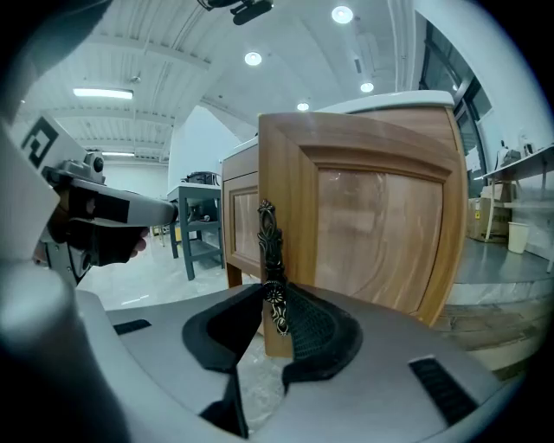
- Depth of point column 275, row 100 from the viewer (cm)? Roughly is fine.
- Somewhere near 481 centimeters.
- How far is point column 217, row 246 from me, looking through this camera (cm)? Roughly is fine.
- It's 133 centimeters away.
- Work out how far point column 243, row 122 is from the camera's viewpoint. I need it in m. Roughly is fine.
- The camera is 6.62 meters from point column 243, row 122.
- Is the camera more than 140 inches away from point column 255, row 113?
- Yes
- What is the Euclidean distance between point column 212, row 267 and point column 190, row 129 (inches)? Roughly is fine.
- About 142 inches, straight-line.
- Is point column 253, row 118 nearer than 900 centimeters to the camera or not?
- Yes
